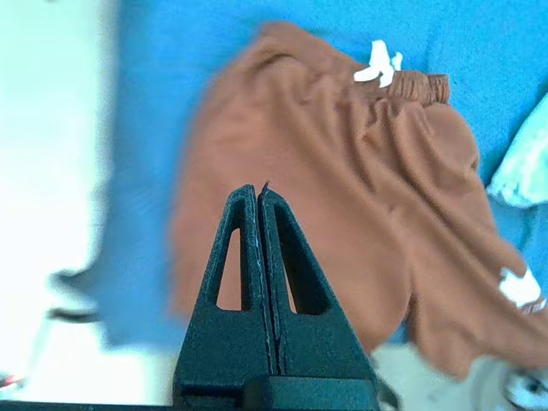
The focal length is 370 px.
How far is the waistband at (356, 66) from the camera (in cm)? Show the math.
Real size ≈ 24.4 cm
Opposite edges: (260, 35), (448, 97)
Size in pixels = √((448 − 260)² + (97 − 35)²) = 198 px
Depth = focal length × real size / size in pixels = 370 × 24.4 / 198 = 45.6 cm
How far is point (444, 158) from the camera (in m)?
0.44
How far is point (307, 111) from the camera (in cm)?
41.8
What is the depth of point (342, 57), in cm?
43.0
